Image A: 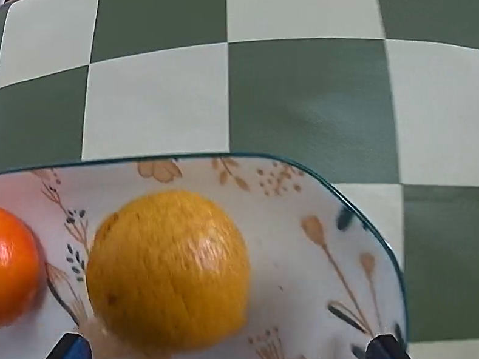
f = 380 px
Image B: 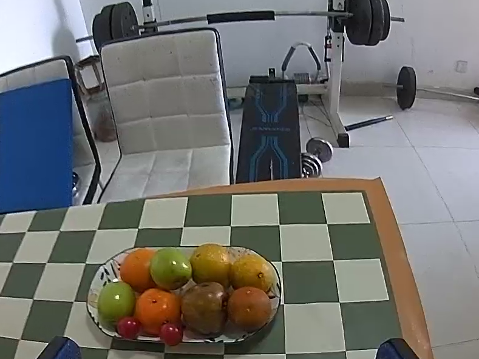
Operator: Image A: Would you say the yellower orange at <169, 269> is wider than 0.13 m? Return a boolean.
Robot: false
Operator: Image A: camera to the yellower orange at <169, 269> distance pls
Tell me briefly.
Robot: Roughly 0.113 m.
